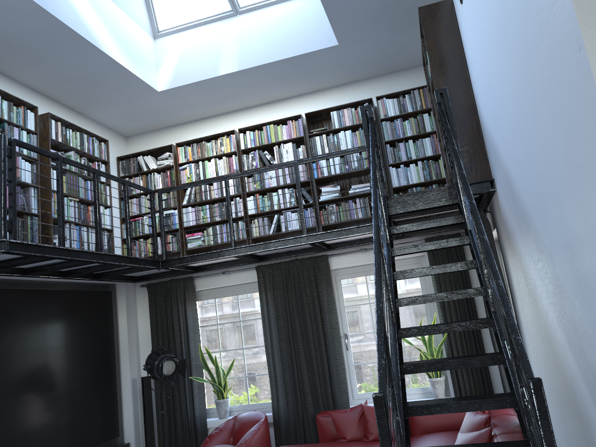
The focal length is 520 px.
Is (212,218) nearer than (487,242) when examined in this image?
No

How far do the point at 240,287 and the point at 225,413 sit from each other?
1.54 m

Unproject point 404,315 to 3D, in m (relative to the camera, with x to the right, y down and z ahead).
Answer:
(1.27, 1.33, 6.12)

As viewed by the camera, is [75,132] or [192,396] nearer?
[75,132]

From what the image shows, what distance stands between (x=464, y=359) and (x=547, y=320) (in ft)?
2.07

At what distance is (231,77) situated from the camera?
6086 mm

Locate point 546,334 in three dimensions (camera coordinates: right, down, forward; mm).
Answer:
(1468, 778, 3050)

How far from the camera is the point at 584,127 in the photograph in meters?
1.69

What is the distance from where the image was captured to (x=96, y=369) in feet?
20.0

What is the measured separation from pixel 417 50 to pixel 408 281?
2.73m

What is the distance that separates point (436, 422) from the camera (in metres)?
5.28

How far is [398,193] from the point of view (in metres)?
6.24

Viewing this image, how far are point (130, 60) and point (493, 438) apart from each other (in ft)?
16.6

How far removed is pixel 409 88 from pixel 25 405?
5.47 m

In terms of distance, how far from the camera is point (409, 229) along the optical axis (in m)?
3.77

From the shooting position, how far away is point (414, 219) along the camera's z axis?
5.21 meters

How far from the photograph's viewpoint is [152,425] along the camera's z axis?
6.38 metres

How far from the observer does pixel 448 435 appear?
4948mm

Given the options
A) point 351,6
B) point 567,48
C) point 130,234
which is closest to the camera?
point 567,48

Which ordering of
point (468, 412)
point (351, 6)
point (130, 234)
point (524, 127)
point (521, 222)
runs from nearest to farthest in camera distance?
1. point (524, 127)
2. point (521, 222)
3. point (468, 412)
4. point (351, 6)
5. point (130, 234)

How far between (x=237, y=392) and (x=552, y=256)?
4942mm

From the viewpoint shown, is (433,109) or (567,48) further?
(433,109)

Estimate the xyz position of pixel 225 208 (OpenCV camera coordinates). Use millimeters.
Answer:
(-919, 74, 6537)
